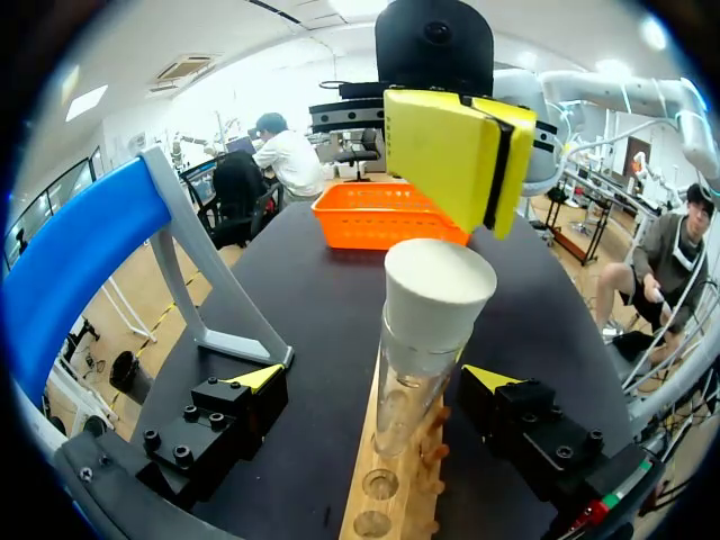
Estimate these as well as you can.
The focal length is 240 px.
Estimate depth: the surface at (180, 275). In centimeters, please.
21.5 centimeters
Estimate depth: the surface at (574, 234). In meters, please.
2.078 meters
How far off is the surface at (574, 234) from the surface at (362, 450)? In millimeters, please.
3193 millimeters
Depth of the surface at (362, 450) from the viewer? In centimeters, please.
18.0 centimeters
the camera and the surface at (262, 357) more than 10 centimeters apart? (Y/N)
Y
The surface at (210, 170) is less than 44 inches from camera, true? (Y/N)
N
